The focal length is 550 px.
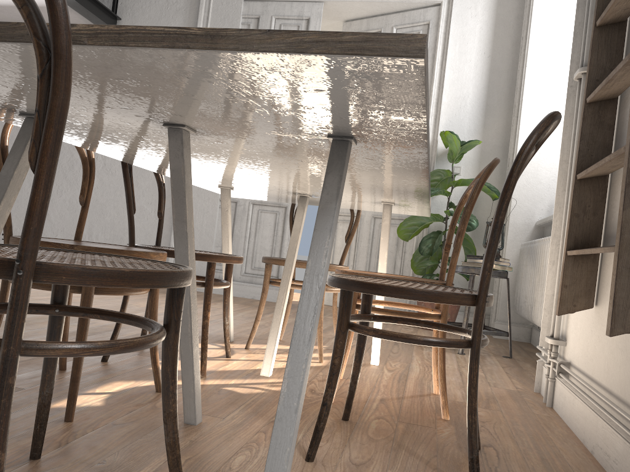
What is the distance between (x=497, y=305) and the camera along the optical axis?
4.28m

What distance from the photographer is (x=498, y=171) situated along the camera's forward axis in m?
4.65

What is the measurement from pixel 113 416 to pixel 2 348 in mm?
842

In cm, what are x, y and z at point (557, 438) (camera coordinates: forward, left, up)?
(175, -78, -64)

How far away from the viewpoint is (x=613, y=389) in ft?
5.15

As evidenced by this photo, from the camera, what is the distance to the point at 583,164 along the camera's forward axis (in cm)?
182

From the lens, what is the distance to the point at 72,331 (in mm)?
2554

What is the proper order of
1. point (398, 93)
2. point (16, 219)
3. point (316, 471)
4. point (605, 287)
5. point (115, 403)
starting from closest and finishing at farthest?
1. point (398, 93)
2. point (316, 471)
3. point (115, 403)
4. point (605, 287)
5. point (16, 219)

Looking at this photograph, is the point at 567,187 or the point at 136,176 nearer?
the point at 567,187

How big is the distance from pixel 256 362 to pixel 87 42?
1802 mm

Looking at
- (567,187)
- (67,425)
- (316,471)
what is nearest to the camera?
(316,471)

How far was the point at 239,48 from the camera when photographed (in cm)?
70

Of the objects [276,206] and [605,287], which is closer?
[605,287]

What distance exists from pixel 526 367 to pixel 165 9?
463 cm

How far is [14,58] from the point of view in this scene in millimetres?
847

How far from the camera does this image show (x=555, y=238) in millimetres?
2425

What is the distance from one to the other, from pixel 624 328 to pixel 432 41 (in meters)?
4.08

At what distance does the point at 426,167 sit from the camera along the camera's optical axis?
54.1 inches

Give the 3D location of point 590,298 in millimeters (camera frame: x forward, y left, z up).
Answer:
(1815, -918, -192)

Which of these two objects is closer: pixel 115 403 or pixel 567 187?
pixel 115 403

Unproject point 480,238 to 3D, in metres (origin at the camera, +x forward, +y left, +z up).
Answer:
(4.66, -1.42, 0.02)

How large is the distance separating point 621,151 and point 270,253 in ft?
12.8

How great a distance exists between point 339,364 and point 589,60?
52.7 inches
